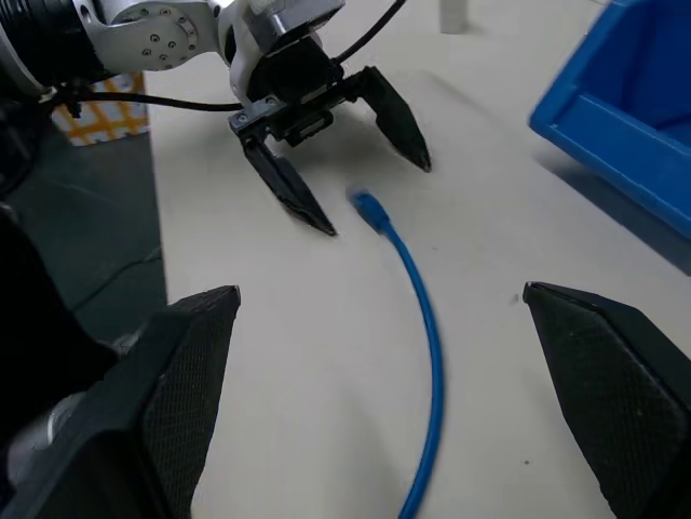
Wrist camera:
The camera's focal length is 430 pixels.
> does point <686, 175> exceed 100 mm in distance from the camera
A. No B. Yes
B. Yes
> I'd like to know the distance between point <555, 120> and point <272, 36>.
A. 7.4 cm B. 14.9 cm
B. 14.9 cm
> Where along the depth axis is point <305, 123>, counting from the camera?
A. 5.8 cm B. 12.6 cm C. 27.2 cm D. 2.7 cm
C. 27.2 cm
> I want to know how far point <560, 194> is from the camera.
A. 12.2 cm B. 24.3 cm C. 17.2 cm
B. 24.3 cm
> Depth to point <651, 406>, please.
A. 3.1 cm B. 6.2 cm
B. 6.2 cm
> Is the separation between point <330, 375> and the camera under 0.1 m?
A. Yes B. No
B. No
